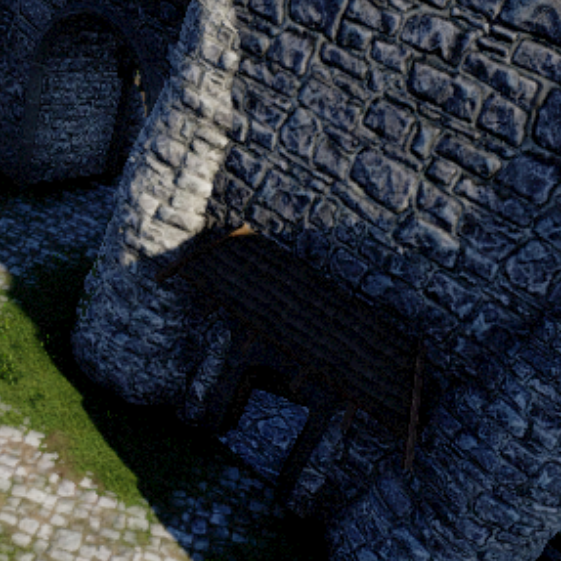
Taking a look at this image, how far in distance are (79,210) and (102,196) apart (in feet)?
5.38

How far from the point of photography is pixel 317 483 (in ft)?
43.7

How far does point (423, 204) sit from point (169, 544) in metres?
8.05

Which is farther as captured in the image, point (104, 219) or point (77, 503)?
point (104, 219)

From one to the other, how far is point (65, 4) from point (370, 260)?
1278cm

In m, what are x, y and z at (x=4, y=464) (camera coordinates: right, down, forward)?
(-5.51, 3.71, 12.29)

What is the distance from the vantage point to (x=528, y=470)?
1007cm

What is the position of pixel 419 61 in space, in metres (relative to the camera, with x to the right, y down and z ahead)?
(2.20, -3.44, 10.16)

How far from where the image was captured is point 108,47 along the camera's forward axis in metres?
21.2

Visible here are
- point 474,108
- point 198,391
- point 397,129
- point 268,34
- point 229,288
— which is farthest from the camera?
point 198,391

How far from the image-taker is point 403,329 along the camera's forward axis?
37.7 feet

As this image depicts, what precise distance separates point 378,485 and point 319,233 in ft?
17.1

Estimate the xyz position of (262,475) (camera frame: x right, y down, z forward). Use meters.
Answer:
(-0.42, 4.62, 14.39)

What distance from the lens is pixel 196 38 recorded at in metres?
12.1

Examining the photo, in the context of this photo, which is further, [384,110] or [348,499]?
[348,499]

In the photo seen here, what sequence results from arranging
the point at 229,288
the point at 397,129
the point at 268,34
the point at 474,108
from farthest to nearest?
the point at 229,288 > the point at 268,34 > the point at 397,129 > the point at 474,108

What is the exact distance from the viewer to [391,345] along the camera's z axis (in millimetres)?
11359

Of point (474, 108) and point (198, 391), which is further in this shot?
point (198, 391)

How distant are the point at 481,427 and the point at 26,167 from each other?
1702 cm

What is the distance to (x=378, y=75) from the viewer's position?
34.7 feet

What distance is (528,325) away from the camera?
10.3 metres

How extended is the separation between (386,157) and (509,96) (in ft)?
7.11

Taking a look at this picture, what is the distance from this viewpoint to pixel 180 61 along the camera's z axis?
12.4 metres
